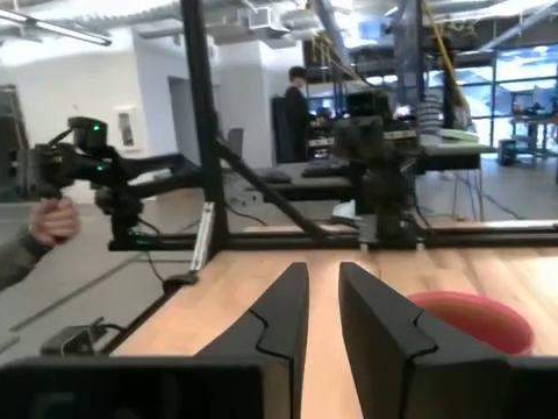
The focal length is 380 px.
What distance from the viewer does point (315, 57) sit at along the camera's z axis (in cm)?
535.3

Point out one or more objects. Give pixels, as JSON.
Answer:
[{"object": "top bowl", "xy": [470, 320]}]

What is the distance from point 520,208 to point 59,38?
19.800ft

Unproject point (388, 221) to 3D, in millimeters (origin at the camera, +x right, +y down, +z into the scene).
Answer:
(219, 24, 740)

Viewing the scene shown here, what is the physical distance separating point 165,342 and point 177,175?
373mm

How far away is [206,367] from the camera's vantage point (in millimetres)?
35

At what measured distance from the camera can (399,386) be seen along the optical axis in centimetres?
6.4

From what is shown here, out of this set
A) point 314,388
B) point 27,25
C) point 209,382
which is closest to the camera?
point 209,382

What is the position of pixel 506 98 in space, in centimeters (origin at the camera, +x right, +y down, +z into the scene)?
(299.2, -146.0, 481.7)

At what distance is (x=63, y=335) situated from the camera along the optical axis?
1.389 ft

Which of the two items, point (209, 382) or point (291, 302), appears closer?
point (209, 382)

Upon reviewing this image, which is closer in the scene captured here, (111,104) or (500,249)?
(500,249)

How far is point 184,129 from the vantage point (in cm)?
605.2

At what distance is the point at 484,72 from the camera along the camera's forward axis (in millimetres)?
4799

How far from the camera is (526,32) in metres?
4.63

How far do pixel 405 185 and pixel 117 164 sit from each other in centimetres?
59.8

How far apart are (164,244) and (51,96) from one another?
18.423ft

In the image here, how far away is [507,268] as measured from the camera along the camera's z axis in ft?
1.98
